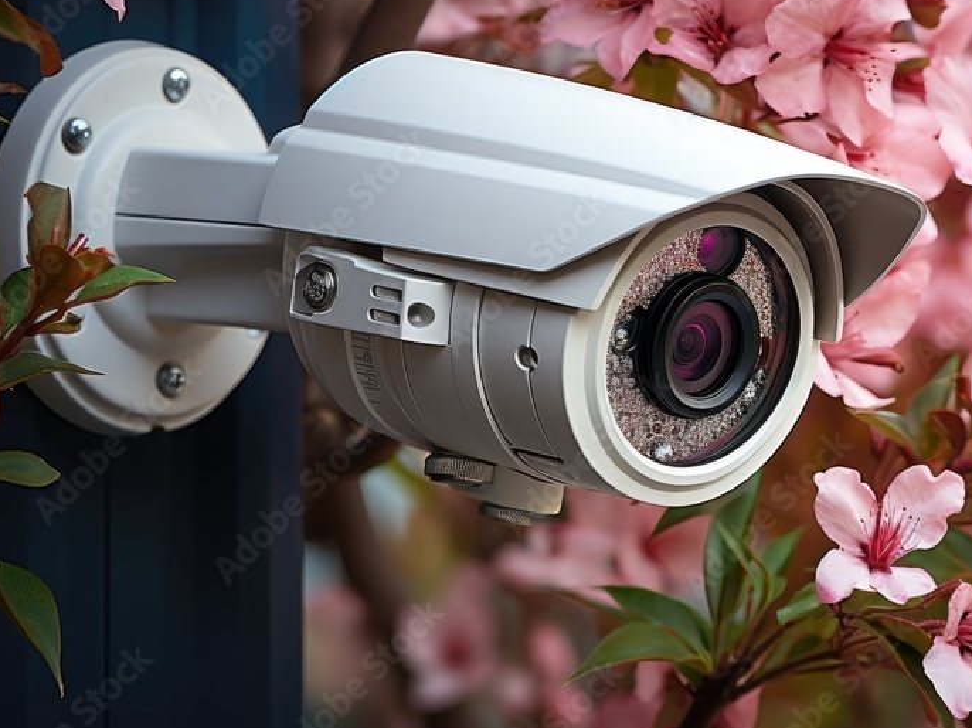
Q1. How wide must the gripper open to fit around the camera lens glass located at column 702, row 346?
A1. Somewhere near 4.8 cm.

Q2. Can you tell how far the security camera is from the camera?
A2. It's roughly 41.0 cm from the lens.

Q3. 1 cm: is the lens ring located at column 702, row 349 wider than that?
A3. yes

